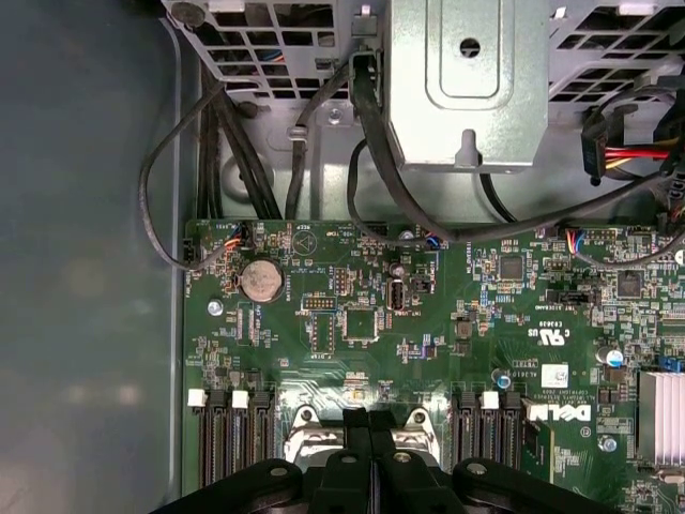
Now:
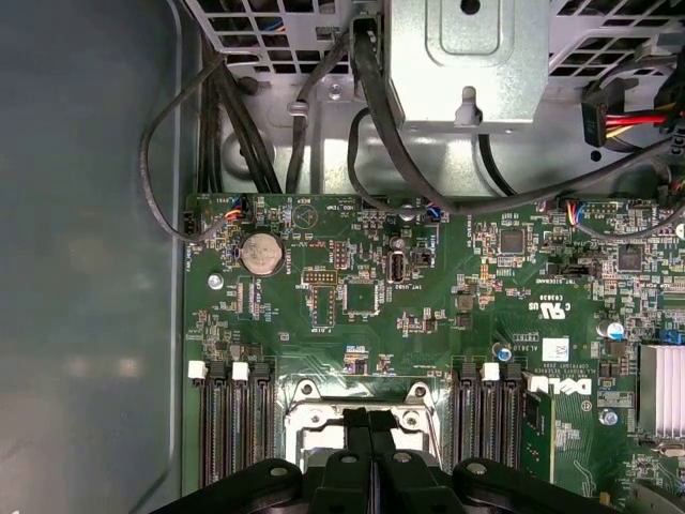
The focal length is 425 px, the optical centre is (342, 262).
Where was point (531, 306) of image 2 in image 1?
[530, 333]
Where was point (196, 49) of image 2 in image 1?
[195, 75]
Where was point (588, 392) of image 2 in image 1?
[587, 418]
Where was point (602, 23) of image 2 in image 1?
[601, 56]
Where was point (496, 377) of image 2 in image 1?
[495, 405]
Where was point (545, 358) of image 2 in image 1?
[544, 384]
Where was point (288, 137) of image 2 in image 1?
[287, 161]
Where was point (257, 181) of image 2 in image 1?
[256, 205]
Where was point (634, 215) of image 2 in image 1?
[633, 242]
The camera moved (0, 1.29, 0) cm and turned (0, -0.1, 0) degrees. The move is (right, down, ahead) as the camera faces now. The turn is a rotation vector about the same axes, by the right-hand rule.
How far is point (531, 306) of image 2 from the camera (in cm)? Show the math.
Same point in image 1: (530, 333)
Lens distortion: small
With the camera's turn undone = (530, 333) rotated by (0, 0.1, 0) degrees = (531, 333)
Parallax in y = 333 − 306 = 27 px
Pixels from centre = 333 − 262 = 71 px
Depth = (focal length × move down − pixels from centre × move ahead) / parallax = (425 × 1.29 − 71 × 0) / 27 = (548.25 − 0) / 27 = 548.25 / 27 = 20.3 cm
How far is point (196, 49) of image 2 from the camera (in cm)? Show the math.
Same point in image 1: (195, 75)
Lens distortion: small
With the camera's turn undone = (195, 75) rotated by (0, 0.1, 0) degrees = (196, 75)
Parallax in y = 75 − 49 = 26 px
Pixels from centre = 75 − 262 = -187 px
Depth = (focal length × move down − pixels from centre × move ahead) / parallax = (425 × 1.29 − (-187) × 0) / 26 = (548.25 − 0) / 26 = 548.25 / 26 = 21.1 cm
